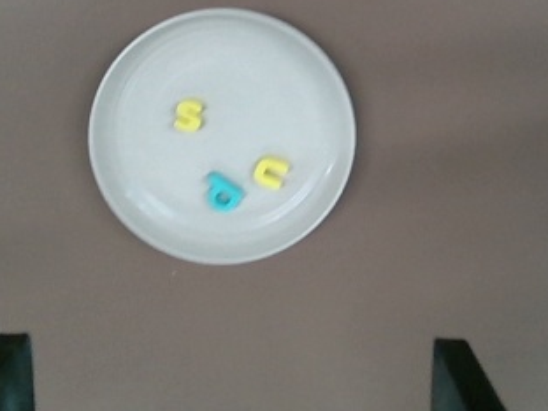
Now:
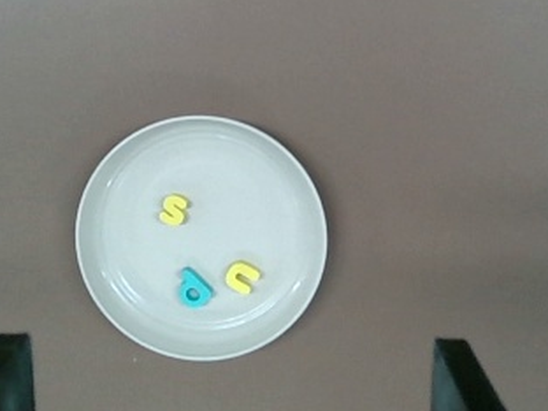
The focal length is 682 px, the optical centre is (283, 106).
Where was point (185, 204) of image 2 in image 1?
[199, 108]
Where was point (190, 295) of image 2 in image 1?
[220, 200]
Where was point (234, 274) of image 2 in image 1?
[262, 171]
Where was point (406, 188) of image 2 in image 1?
[426, 53]
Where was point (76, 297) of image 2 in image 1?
[102, 222]
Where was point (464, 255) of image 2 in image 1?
[493, 112]
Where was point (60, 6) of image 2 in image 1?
out of view
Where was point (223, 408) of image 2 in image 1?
[272, 303]
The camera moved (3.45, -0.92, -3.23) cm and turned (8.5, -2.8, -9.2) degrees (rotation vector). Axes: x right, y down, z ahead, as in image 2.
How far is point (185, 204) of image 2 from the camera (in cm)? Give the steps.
Same point in image 1: (199, 108)
Lens distortion: small
With the camera's turn undone = (199, 108) rotated by (-8.5, 2.8, 9.2) degrees = (225, 198)
Shift in x = 225 - 185 = 40 px
Pixels from centre = 225 - 283 = -58 px
Depth = (focal length * move right - pixels from centre * move ahead) / shift = (682 * 3.45 - (-58) * (-3.23)) / 40 = (2352.9 - 187.34) / 40 = 2165.56 / 40 = 54.1 cm
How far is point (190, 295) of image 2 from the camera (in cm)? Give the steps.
Same point in image 1: (220, 200)
Lens distortion: small
With the camera's turn undone = (220, 200) rotated by (-8.5, 2.8, 9.2) degrees = (229, 296)
Shift in x = 229 - 190 = 39 px
Pixels from centre = 229 - 283 = -54 px
Depth = (focal length * move right - pixels from centre * move ahead) / shift = (682 * 3.45 - (-54) * (-3.23)) / 39 = (2352.9 - 174.42) / 39 = 2178.48 / 39 = 55.9 cm
